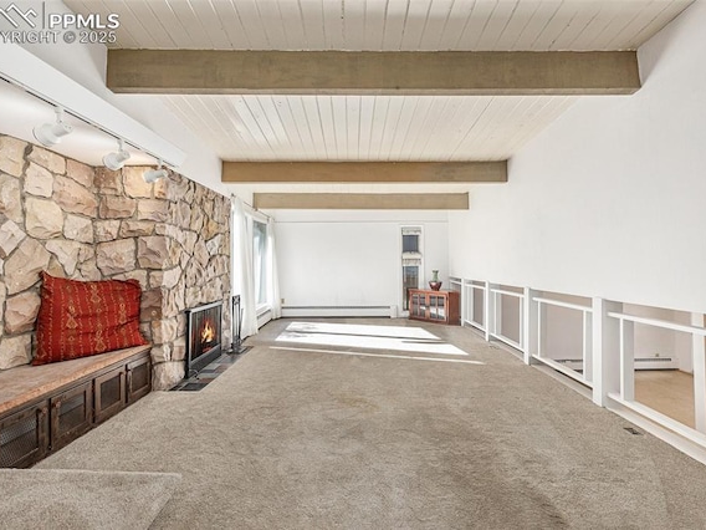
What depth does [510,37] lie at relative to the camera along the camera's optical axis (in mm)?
2260

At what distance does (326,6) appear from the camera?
2.00 meters

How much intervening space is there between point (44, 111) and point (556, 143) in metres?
3.84

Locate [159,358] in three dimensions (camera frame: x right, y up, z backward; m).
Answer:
(-1.72, -0.84, -3.46)

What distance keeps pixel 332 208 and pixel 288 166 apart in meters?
2.04

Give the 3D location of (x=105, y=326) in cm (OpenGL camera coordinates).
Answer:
(-197, -49, -309)

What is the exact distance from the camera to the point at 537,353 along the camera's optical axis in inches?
171

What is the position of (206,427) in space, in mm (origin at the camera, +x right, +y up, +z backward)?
(-1023, -1139, -2712)

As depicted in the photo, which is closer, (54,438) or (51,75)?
(51,75)

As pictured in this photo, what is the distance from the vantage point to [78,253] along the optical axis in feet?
10.5

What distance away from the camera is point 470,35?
88.1 inches

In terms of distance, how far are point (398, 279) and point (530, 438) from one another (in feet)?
20.5

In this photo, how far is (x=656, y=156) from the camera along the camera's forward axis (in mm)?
2295

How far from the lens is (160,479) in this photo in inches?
73.4

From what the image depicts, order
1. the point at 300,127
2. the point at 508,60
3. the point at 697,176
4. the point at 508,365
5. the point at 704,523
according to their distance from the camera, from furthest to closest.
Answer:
the point at 508,365 → the point at 300,127 → the point at 508,60 → the point at 697,176 → the point at 704,523

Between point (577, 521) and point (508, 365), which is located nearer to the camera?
point (577, 521)

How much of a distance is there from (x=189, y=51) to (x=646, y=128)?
2.91 metres

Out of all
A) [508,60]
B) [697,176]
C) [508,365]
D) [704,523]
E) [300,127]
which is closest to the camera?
[704,523]

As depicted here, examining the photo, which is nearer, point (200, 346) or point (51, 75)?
point (51, 75)

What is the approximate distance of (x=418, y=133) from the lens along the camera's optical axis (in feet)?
12.4

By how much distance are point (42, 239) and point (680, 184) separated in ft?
13.7

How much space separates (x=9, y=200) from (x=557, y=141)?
14.1ft

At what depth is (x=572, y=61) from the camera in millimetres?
2412
